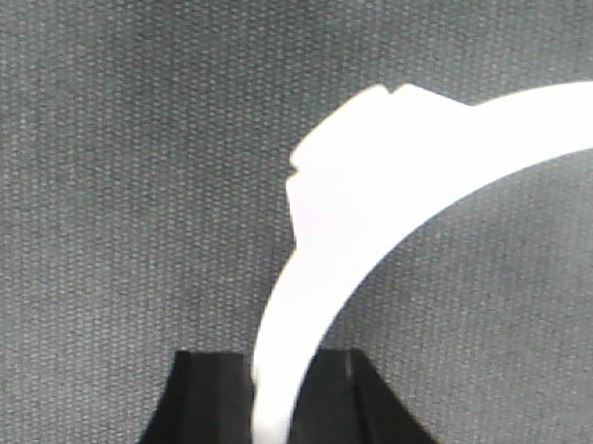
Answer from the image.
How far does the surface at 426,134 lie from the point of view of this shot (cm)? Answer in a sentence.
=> The z-distance from the camera to the surface at 426,134 is 11 centimetres.
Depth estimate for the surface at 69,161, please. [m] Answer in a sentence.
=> From the viewpoint of this photo, the surface at 69,161 is 0.17 metres away.
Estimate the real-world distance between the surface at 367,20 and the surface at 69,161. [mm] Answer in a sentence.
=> Taking depth into account, the surface at 367,20 and the surface at 69,161 are 84 millimetres apart.
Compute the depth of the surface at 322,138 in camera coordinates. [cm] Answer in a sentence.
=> From the lens, the surface at 322,138 is about 13 centimetres away.
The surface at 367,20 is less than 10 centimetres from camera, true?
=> no
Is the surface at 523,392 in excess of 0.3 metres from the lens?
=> no
